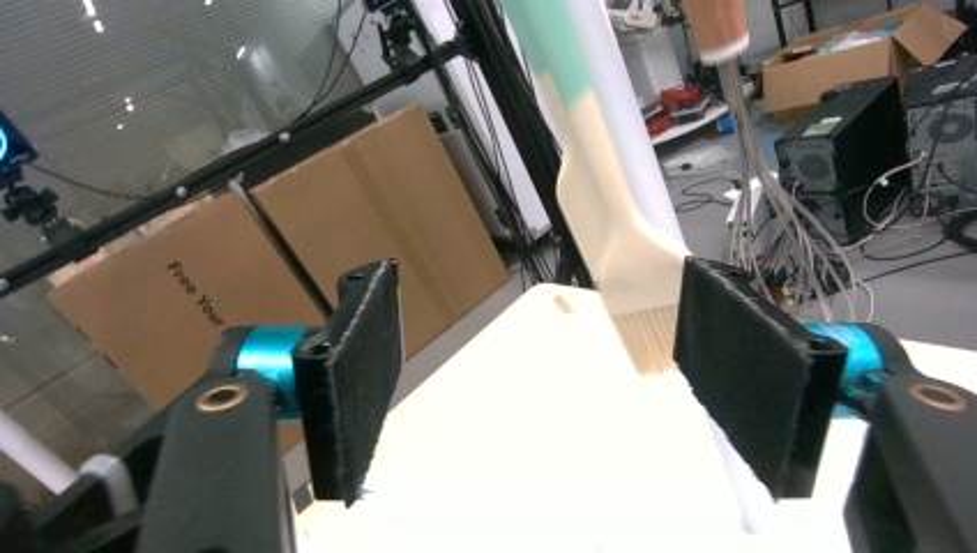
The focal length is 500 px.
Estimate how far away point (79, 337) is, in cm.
222.3
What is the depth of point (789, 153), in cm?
146.5
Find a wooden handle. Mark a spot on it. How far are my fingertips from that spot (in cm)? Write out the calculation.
Where the fingertips would meet: pixel (529, 304), depth ≈ 11.2 cm
Wooden handle: pixel (713, 26), depth ≈ 15.5 cm
Ahead = object depth − fingertip depth = 15.5 − 11.2 = 4.3 cm
Right of the fingertips ≈ 6.1 cm
Down from the fingertips ≈ -8.4 cm
Straight-line distance = √(ahead² + right² + down²) = √(4.3² + 6.1² + (-8.4)²) = 11.2 cm
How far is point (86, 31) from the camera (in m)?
2.171
